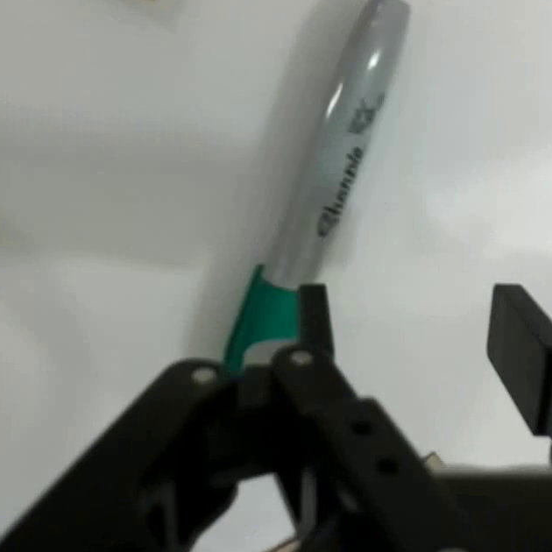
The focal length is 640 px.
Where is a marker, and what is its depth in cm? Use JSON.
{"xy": [265, 329], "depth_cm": 20.4}
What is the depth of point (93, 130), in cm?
18.2
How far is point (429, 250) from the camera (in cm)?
20.3
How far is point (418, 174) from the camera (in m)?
0.193
